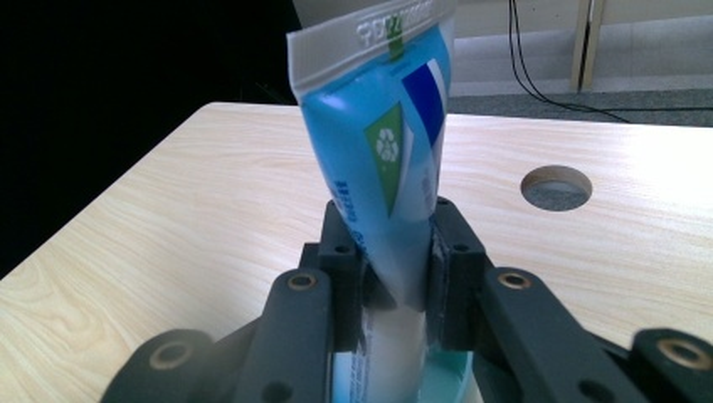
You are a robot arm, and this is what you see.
Relative to the camera, is the tube at (382, 143) farther off than the surface at (148, 291)? Return a boolean.
=> False
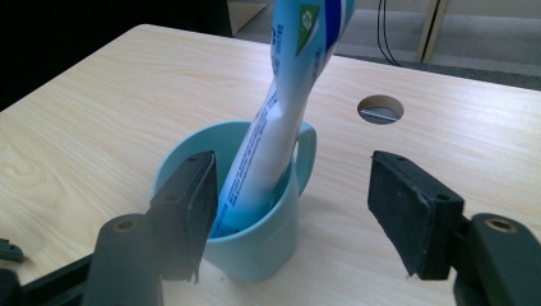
Relative to the camera, is the surface at (112, 65) farther off than the teal cup at (269, 242)? Return a boolean.
=> True
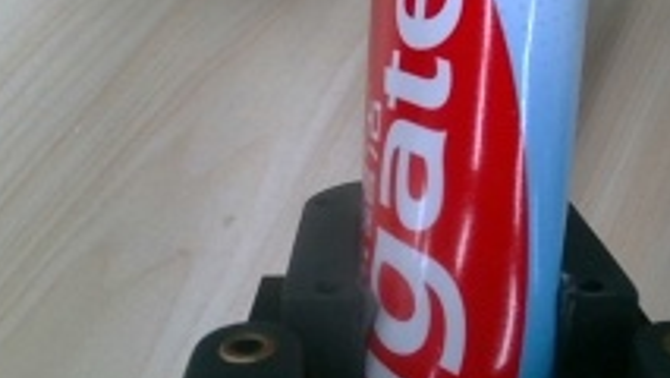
Relative to the camera, is the surface at (165, 171) farther off than the surface at (567, 344)? Return a boolean.
=> True
